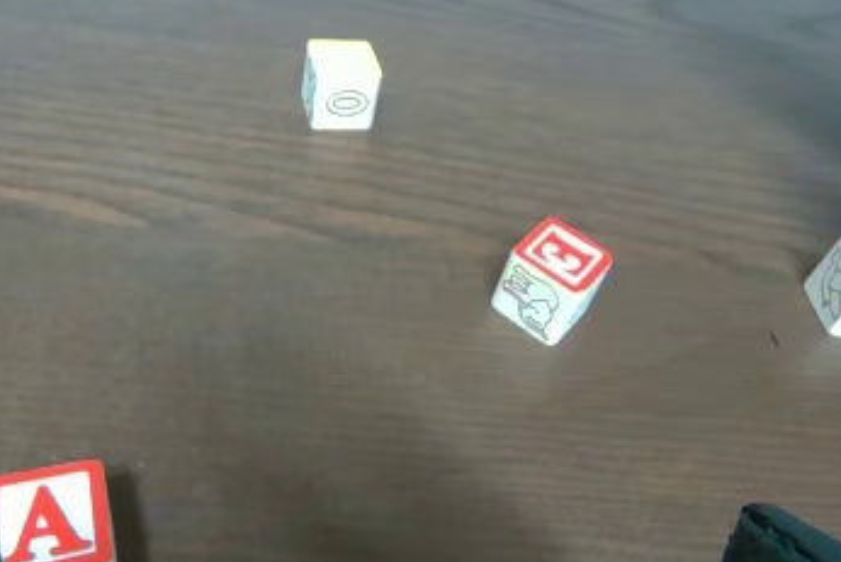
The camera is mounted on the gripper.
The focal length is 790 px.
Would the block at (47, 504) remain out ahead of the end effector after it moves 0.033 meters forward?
Yep.

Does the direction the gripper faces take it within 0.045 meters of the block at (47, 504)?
Nope.

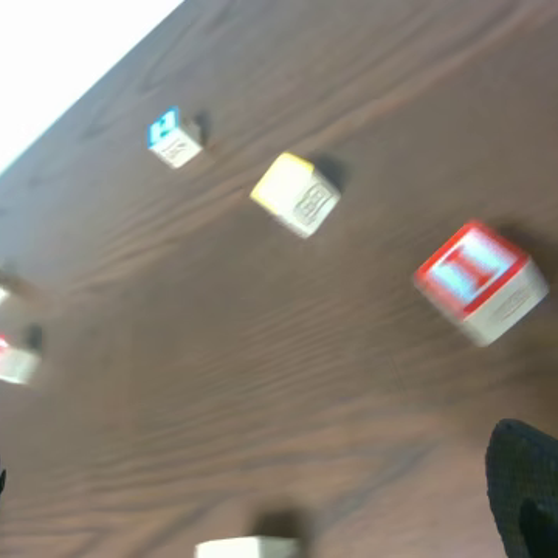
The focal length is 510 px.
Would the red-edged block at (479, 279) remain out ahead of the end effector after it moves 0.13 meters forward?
Nope.

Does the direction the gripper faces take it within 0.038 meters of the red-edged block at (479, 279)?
Nope.

